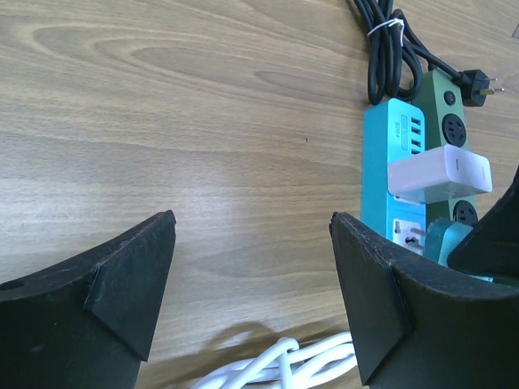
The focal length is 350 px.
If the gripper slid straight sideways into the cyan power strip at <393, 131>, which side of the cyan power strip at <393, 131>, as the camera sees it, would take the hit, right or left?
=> left
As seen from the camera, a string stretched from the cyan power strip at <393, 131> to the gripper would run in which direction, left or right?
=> left
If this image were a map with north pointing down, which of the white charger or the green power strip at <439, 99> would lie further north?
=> the white charger
